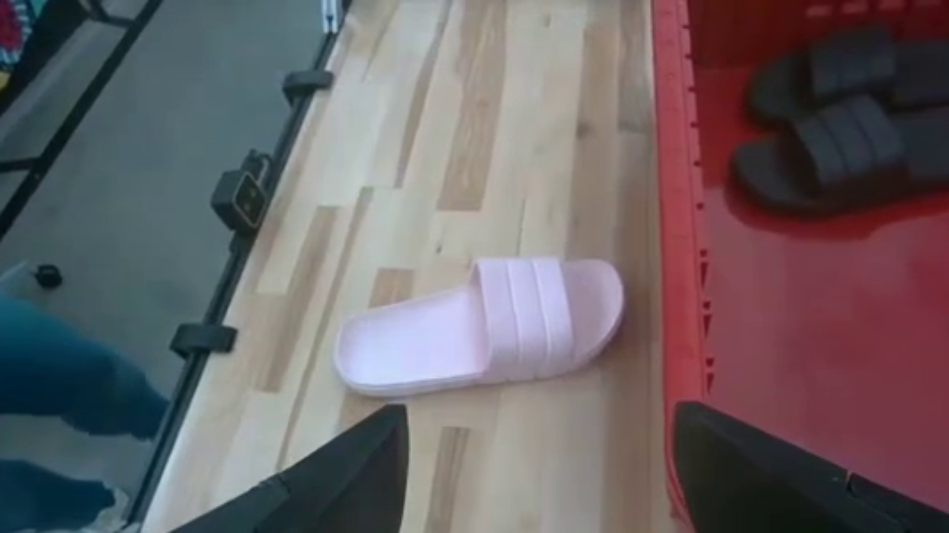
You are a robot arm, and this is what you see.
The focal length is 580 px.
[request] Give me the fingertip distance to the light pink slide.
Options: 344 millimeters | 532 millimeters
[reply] 344 millimeters
